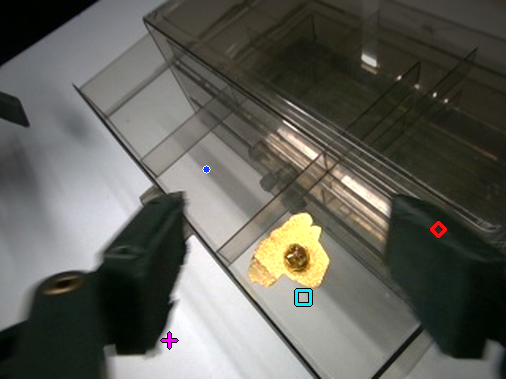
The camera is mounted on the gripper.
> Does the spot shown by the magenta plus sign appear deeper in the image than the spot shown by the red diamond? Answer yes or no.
yes
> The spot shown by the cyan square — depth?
8.3 inches
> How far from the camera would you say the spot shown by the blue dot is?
11.0 inches
